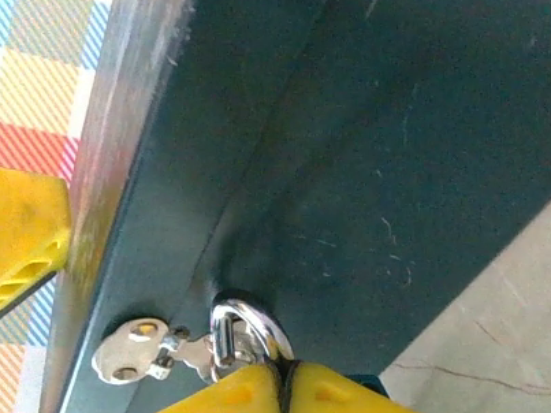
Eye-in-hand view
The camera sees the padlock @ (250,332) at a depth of 4.0 in.
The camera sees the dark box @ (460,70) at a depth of 2.9 in.
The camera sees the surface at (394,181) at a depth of 3.4 in.
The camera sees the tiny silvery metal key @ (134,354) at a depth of 4.0 in.
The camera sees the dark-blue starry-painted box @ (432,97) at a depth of 3.0 in.
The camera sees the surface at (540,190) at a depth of 3.8 in.
